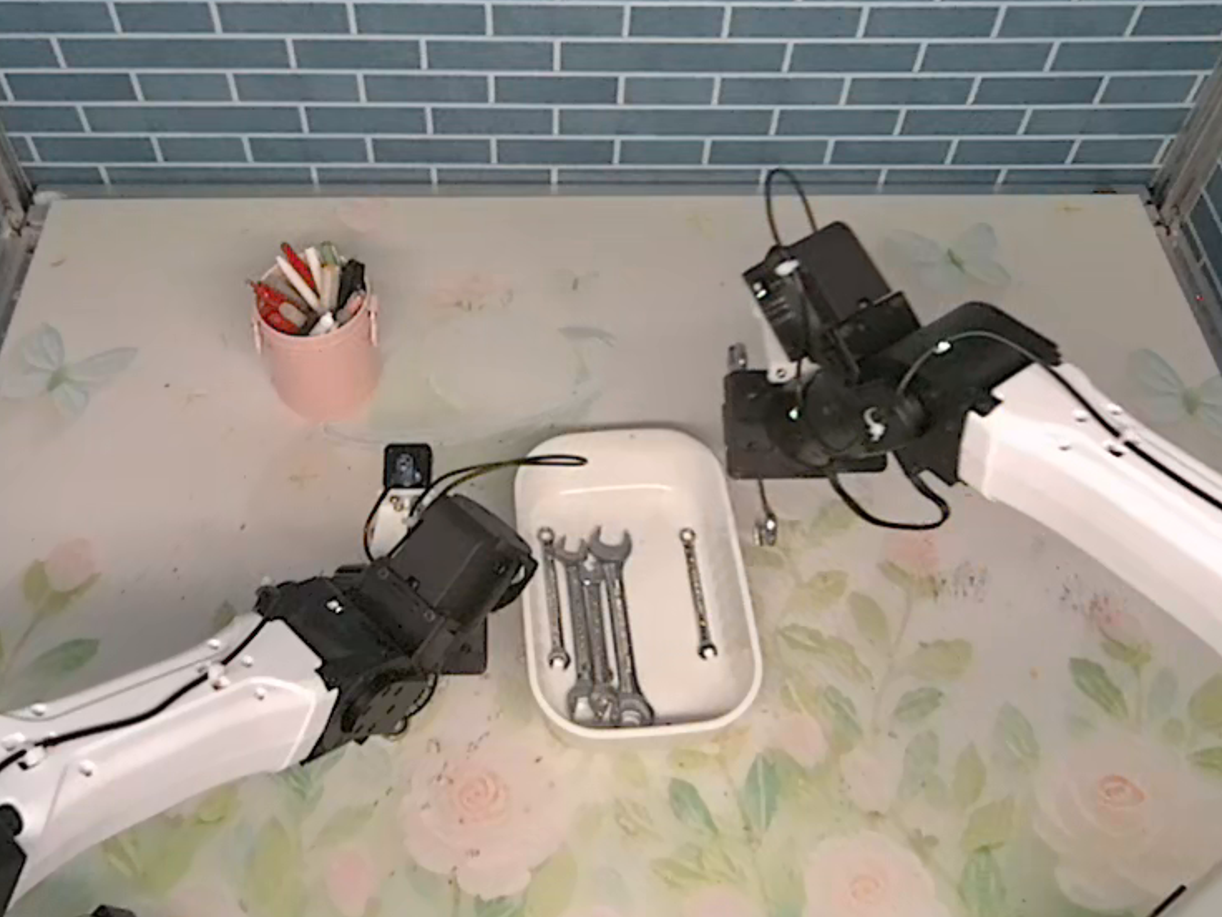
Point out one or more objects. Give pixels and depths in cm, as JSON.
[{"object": "silver wrench", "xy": [706, 645], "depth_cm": 92.9}, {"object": "pens in cup", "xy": [314, 288], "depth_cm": 103.1}]
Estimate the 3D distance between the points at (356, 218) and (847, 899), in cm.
73.9
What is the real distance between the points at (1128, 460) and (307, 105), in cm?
86.0
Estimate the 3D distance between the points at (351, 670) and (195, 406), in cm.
52.1
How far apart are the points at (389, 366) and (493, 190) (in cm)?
26.3
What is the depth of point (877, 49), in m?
1.135
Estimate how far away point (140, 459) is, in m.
1.039
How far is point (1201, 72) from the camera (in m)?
1.168
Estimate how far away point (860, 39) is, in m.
1.123
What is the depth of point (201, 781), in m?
0.545
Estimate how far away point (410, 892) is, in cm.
82.2
